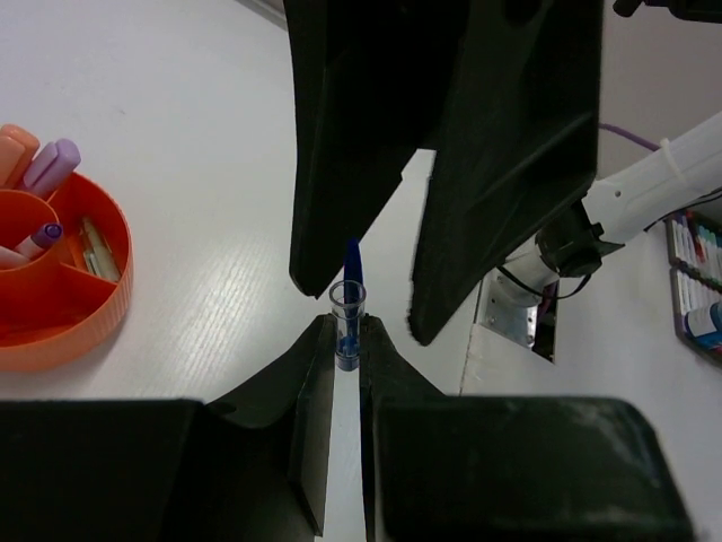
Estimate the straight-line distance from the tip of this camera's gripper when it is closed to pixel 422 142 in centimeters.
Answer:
7.9

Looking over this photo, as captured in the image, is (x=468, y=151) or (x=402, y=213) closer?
(x=468, y=151)

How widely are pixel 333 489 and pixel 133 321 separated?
0.795ft

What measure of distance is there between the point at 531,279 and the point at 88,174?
1.709 feet

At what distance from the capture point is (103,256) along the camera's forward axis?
1.234 ft

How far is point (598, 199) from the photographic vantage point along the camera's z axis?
0.464 m

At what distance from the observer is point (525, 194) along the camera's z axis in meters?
0.136

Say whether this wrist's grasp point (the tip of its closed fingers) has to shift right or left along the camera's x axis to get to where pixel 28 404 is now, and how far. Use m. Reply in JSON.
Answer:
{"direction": "left", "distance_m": 0.020}

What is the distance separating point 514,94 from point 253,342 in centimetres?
37.9

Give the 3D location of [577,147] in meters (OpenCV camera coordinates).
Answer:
(0.063, -0.037, 0.132)

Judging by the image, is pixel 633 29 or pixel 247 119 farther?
pixel 633 29

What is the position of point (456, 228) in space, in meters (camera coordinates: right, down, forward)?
(0.022, -0.010, 0.108)

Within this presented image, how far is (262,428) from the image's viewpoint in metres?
0.044

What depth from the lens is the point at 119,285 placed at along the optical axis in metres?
0.324

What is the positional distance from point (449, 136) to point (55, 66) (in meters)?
0.556

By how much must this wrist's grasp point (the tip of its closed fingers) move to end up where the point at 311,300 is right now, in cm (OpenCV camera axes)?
(-5.2, 1.4, 33.7)

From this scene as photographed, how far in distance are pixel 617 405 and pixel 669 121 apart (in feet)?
2.776

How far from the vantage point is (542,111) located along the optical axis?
0.410ft

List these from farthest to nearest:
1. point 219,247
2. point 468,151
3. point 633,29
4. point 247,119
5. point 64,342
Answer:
point 633,29, point 247,119, point 219,247, point 64,342, point 468,151

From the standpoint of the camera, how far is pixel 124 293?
0.345 meters

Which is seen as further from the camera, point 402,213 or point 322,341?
point 402,213

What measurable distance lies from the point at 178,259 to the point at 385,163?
34.9 centimetres

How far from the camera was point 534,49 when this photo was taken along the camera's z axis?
0.382 feet

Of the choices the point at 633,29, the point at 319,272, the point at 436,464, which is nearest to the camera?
the point at 436,464

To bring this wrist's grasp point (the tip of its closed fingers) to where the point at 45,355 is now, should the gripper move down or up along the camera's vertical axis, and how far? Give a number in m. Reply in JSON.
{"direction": "down", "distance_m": 0.042}

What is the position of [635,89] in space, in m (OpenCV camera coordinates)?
(0.416, -0.279, 0.674)

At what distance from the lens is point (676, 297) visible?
0.745 metres
